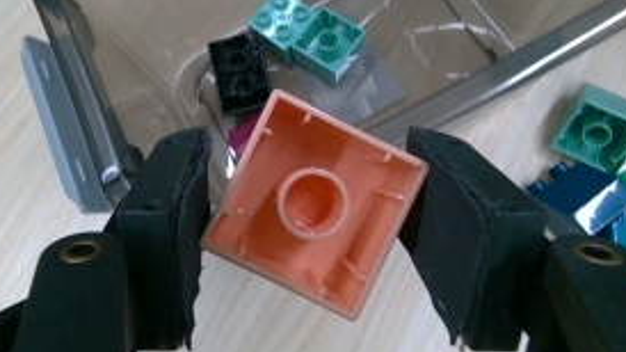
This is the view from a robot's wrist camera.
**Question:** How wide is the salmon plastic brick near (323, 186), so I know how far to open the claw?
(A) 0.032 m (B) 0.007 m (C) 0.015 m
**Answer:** (A) 0.032 m

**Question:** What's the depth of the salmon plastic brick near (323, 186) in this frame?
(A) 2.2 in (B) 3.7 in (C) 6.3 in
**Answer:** (B) 3.7 in

